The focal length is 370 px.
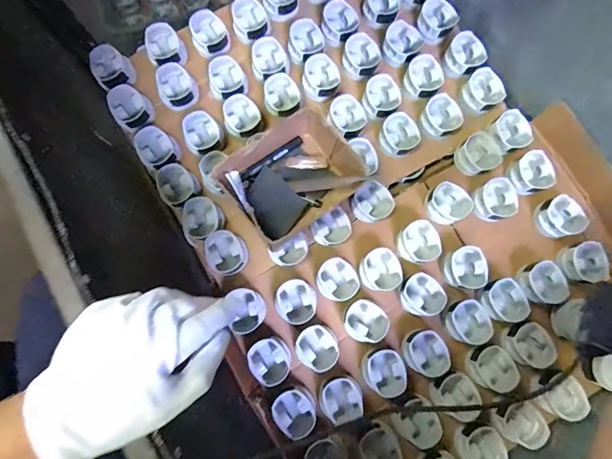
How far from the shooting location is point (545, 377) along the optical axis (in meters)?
0.643

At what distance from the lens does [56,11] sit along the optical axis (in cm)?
63.0

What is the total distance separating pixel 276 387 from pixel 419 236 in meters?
0.374

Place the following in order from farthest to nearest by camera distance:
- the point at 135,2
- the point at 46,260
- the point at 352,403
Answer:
the point at 135,2
the point at 352,403
the point at 46,260

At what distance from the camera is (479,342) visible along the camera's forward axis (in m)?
0.664

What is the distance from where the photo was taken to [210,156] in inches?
27.77

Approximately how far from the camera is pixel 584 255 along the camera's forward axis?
70.2cm

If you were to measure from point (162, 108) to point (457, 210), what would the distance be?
2.071 ft

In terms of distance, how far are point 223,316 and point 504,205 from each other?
605 millimetres

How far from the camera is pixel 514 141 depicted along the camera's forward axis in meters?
0.733

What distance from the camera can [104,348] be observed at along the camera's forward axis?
0.870ft

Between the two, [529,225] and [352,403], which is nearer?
[352,403]

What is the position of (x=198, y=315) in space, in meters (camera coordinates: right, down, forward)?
(-0.087, 0.070, 0.303)

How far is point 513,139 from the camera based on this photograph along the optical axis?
731mm

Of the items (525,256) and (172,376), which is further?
(525,256)

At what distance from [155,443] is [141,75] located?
70.8 cm

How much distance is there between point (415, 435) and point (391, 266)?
28.8 centimetres

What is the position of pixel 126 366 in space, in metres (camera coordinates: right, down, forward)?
(-0.125, 0.095, 0.259)

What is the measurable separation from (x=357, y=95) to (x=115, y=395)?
26.97 inches

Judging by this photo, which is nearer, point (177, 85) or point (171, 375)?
point (171, 375)

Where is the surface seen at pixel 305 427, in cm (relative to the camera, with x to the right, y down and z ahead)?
(-0.1, 33.2, 62.5)

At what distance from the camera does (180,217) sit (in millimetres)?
707

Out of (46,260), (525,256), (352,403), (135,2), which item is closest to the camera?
(46,260)
